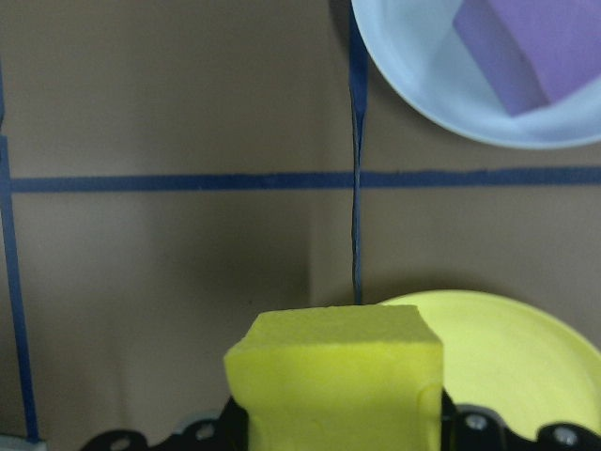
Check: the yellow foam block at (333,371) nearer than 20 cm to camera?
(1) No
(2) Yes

2

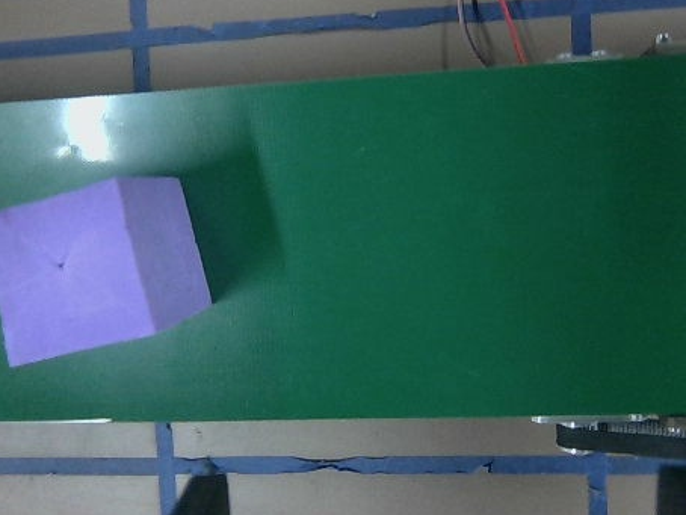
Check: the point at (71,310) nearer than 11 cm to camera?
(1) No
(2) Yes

1

